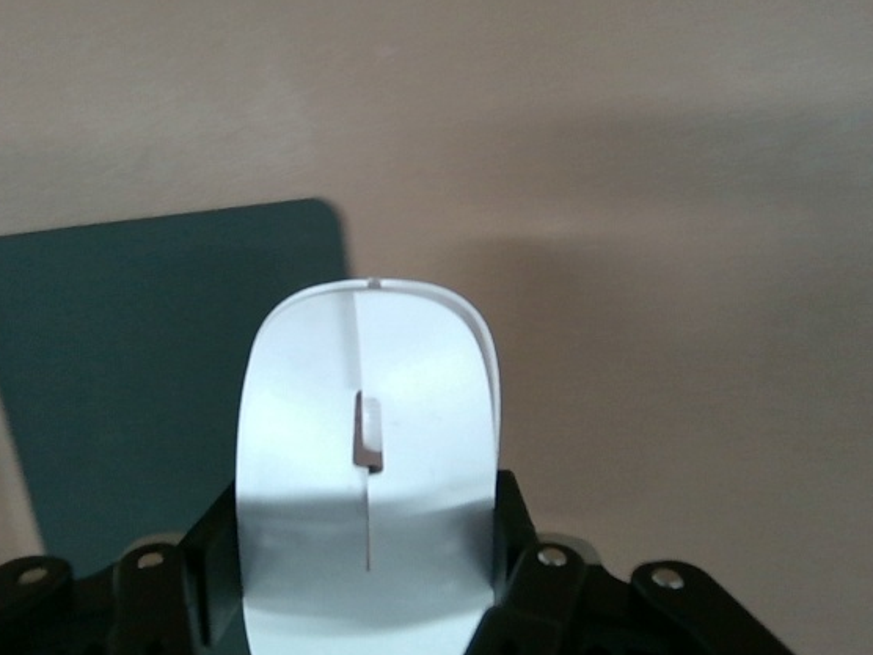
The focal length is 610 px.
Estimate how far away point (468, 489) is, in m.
0.138
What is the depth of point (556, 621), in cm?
8.9
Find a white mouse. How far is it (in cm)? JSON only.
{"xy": [369, 409], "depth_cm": 13.6}
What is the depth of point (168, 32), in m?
0.220
